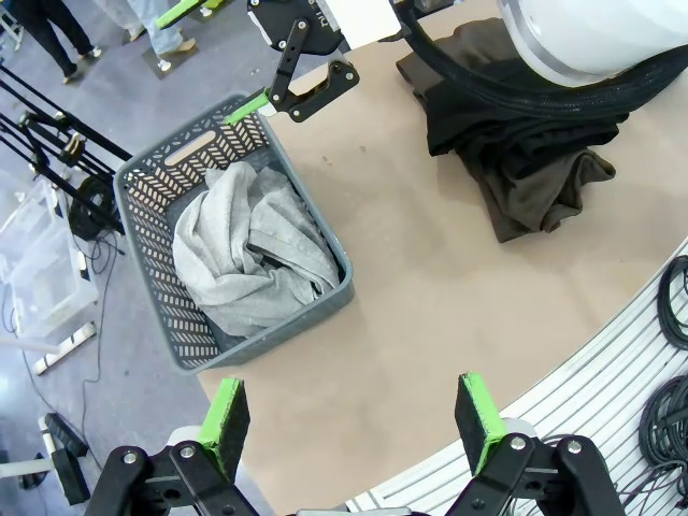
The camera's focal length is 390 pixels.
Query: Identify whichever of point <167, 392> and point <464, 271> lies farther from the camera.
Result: point <167, 392>
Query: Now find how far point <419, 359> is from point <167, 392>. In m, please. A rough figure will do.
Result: 1.3
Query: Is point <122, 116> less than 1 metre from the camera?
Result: No
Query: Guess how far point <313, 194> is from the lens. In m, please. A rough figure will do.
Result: 0.6
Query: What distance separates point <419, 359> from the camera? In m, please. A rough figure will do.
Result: 0.5
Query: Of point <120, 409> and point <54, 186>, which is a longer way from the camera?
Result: point <54, 186>
